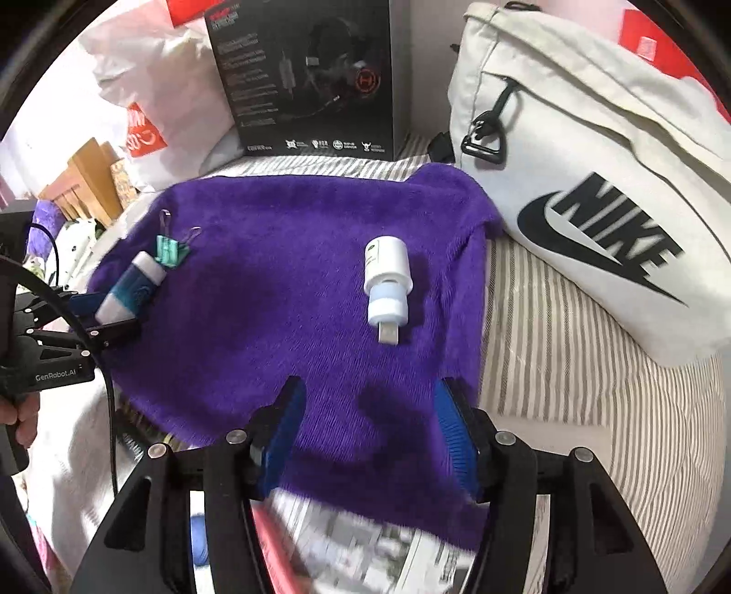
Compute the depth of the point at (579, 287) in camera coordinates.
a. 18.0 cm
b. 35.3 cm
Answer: a
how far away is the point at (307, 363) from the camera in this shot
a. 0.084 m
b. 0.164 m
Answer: b
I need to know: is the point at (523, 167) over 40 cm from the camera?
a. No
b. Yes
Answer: a
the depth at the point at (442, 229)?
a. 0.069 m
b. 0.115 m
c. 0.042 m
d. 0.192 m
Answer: d
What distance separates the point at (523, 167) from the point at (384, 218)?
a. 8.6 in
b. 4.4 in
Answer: b
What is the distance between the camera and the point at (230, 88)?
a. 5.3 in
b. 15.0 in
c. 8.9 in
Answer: c
